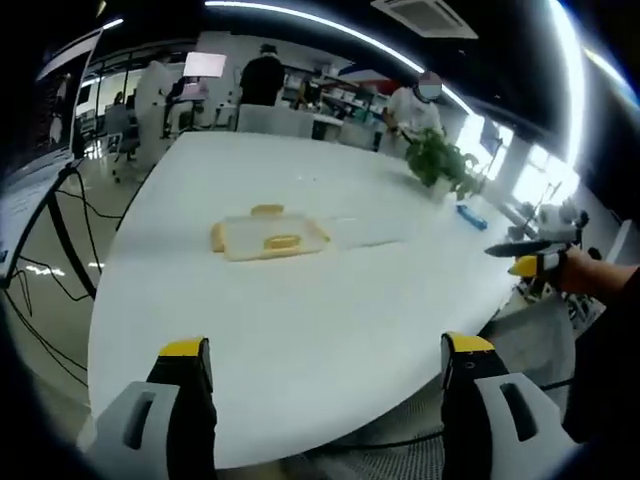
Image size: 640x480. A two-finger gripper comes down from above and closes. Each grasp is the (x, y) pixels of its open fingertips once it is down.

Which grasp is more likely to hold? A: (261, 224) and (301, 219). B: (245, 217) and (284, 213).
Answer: B

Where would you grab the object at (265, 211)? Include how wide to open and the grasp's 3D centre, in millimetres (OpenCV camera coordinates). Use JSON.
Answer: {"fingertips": [[247, 219], [284, 215]], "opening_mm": 75, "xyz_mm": [-113, -42, 389]}

